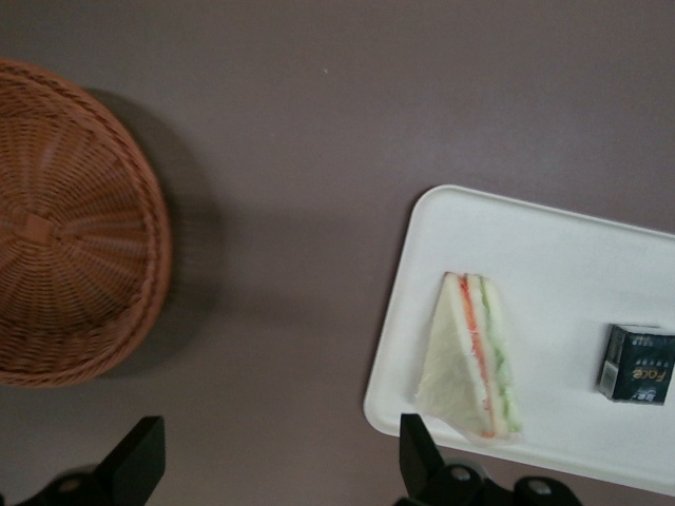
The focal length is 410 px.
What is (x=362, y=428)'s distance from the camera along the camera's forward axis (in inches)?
17.46

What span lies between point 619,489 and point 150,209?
0.56 metres

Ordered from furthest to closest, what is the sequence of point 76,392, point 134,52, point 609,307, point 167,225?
1. point 76,392
2. point 609,307
3. point 134,52
4. point 167,225

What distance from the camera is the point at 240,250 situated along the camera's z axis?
1.352 feet

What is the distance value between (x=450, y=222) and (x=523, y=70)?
0.503 feet

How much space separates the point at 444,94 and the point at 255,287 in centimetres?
26.2

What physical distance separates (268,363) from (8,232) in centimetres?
28.5

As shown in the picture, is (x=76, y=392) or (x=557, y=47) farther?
(x=76, y=392)

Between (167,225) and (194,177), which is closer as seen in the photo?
(167,225)

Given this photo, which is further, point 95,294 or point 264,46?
point 95,294

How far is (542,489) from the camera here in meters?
0.10

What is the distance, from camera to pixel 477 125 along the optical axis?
0.38 metres

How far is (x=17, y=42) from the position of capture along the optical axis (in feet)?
1.26

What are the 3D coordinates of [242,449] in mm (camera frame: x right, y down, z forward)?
(-109, 213, 453)

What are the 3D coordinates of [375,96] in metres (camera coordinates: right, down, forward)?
(0.033, -0.151, 0.382)

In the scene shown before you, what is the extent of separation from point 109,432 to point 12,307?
16.9 centimetres

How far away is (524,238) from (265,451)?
0.36 m

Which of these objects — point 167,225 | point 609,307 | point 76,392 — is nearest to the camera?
point 167,225

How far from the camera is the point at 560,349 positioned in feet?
1.37

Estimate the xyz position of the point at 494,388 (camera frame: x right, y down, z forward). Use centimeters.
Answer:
(15.2, 12.9, 40.2)

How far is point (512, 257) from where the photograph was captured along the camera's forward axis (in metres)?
0.40

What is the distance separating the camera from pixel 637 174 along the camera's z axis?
15.19 inches

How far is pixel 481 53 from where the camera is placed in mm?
372
